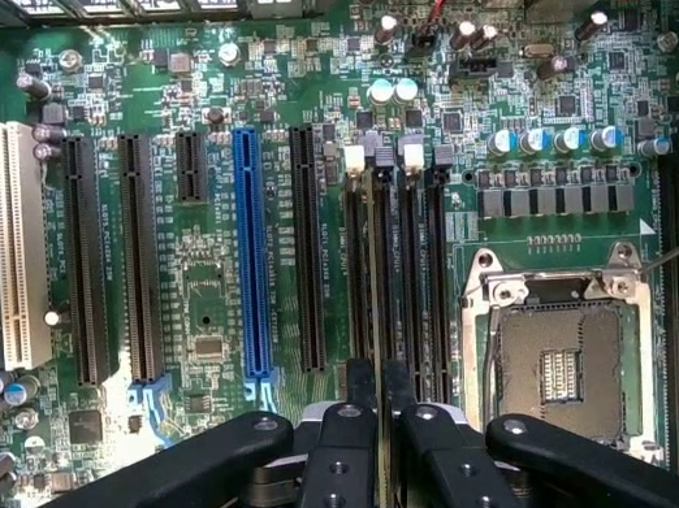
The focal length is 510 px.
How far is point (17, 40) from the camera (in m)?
0.189
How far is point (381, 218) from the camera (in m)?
0.194
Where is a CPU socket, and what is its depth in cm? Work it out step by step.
Pixel: (558, 364)
Edges: (462, 360), (651, 352)
Span in the image = √((651 - 462)² + (360 - 352)²) = 189 px
True span ≈ 7.7 cm
Depth = focal length × true span / span in the image = 510 × 7.7 / 189 = 20.8 cm
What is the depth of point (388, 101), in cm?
19.2
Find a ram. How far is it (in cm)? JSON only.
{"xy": [377, 292], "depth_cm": 19.4}
